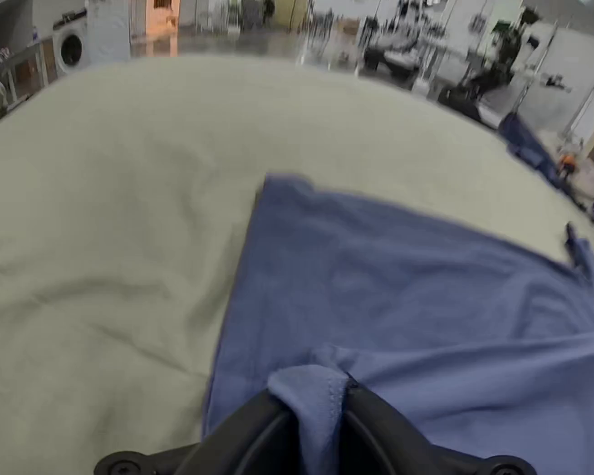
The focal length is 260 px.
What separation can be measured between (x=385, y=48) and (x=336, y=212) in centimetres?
386.1

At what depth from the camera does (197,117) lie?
27.1cm

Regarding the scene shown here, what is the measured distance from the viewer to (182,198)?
7.04 inches

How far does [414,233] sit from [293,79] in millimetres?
394

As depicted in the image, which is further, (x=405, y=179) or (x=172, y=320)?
(x=405, y=179)

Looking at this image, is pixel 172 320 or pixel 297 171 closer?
pixel 172 320

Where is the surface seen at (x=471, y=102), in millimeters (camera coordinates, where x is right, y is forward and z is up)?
(1438, 1670, 1191)

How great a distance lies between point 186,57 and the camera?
1.671 feet

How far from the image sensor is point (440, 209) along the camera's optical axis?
228 millimetres

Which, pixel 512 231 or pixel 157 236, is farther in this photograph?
pixel 512 231

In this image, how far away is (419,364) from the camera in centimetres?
12.4

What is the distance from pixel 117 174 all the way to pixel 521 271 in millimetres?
376

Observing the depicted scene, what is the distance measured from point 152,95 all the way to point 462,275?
451 mm

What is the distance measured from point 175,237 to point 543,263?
34.9 cm

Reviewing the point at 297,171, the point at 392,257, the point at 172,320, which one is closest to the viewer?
the point at 172,320

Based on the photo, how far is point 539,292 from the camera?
0.16 m

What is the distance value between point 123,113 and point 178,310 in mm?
303

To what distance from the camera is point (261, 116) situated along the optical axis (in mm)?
292

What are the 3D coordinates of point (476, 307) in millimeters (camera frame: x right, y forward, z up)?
(130, 152, -49)

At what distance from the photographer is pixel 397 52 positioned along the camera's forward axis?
2.82 metres

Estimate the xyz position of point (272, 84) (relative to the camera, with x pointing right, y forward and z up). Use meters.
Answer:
(-0.045, 0.391, 0.260)

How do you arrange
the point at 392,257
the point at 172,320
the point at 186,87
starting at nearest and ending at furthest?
the point at 172,320 → the point at 392,257 → the point at 186,87

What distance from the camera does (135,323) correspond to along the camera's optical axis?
117mm
